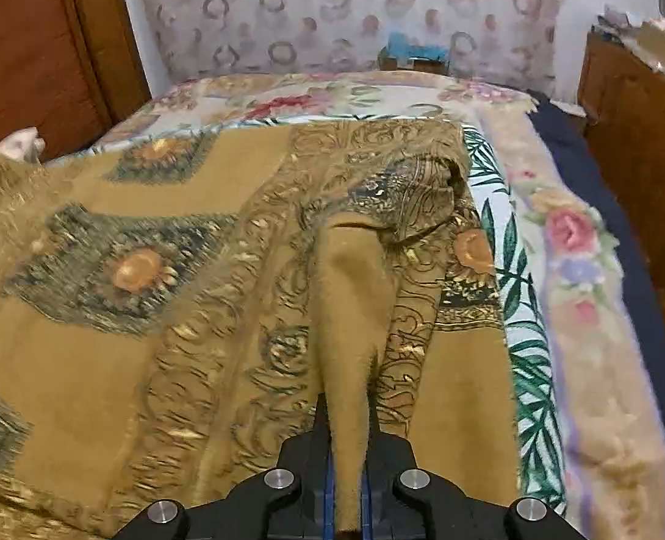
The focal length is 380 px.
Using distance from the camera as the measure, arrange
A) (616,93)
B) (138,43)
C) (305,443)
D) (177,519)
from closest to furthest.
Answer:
(177,519)
(305,443)
(616,93)
(138,43)

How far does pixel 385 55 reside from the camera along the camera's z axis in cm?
169.3

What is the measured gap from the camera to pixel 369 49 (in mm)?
1724

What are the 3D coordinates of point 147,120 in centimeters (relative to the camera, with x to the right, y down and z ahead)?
(-70.2, -58.5, 125.3)

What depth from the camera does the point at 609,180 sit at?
51.00 inches

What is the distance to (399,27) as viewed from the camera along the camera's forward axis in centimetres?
160.6

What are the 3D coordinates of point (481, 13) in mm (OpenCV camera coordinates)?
(699, -1277, 1439)

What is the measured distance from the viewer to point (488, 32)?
4.922 feet

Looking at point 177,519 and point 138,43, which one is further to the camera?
point 138,43

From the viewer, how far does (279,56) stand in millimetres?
1827

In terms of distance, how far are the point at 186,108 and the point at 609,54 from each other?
177.3 centimetres

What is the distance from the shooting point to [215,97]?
1306mm

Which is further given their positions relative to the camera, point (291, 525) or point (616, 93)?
point (616, 93)

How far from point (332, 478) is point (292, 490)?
0.48 inches

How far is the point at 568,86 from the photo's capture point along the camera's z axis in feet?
5.092

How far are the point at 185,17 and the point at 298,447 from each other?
2337 millimetres

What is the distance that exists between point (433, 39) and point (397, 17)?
0.688 feet

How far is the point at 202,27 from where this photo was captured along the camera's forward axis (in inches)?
68.07

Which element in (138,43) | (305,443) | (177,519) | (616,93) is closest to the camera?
(177,519)

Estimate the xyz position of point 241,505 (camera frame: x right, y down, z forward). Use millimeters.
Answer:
(-19, 47, 64)

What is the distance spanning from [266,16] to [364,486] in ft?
7.041
